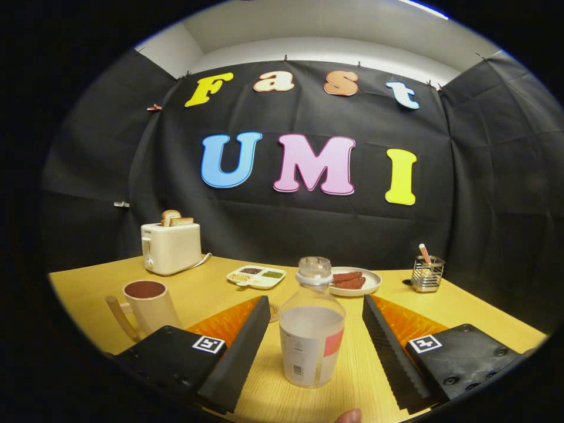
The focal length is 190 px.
Which is further off, the white toaster at x=171, y=247 or the point at x=416, y=311? Answer: white toaster at x=171, y=247
the depth at the point at x=216, y=112? Give it in cm. Answer: 92.3
Camera-to-divided white dish at x=256, y=277 range? Give it in cm. Answer: 48.1
